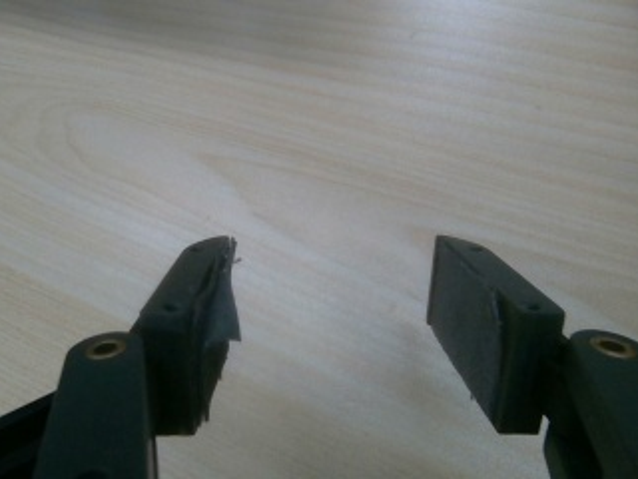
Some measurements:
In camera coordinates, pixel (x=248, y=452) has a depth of 0.126 metres.
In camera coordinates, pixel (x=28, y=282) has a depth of 0.154 metres.
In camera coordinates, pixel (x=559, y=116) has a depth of 0.160 metres.
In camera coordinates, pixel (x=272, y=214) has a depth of 0.157 metres.
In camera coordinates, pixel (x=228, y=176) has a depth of 0.165 metres.
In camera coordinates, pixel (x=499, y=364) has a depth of 0.074 metres.
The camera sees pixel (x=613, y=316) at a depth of 0.132 metres.
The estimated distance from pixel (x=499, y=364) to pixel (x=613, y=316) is 0.081 metres.
